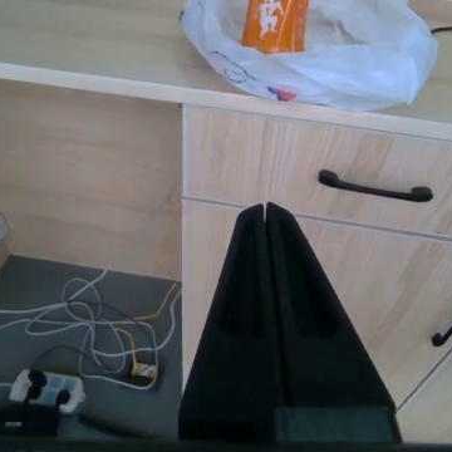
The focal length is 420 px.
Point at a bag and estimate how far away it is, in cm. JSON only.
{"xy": [359, 70], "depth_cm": 36.0}
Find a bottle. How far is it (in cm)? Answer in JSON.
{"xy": [279, 30], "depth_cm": 43.2}
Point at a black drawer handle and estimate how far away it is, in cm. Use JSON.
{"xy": [421, 195], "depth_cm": 48.0}
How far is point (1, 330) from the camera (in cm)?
126.6
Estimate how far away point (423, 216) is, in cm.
51.4
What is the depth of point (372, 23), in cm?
52.5
